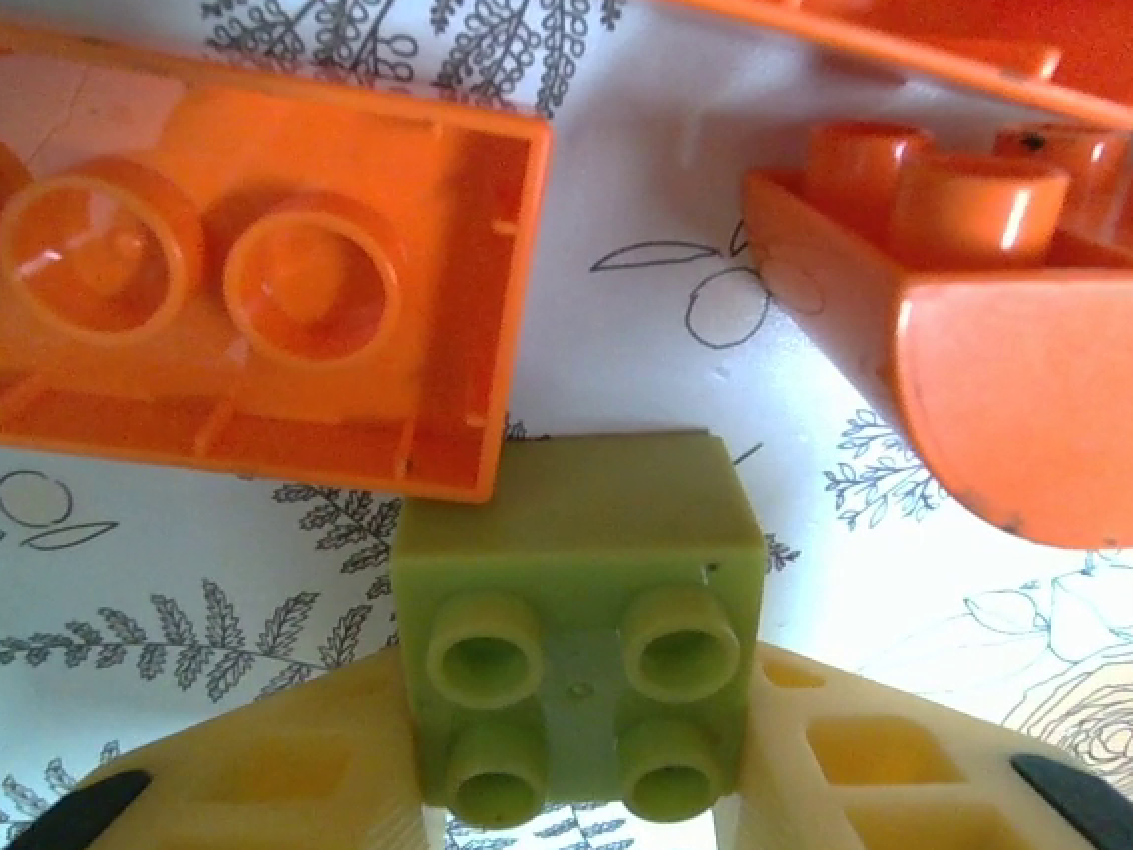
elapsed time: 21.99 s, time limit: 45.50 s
(1) the green brick at (x=577, y=603) how wide
[cm] Just the number.
Solution: 3.2
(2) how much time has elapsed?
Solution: 21.99 s
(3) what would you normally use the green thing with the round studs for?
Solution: building toy structures
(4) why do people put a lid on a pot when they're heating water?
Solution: it keeps the heat in so the water boils faster.
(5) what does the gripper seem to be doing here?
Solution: it seems to be holding or picking up a green toy brick.
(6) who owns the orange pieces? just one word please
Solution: unknown
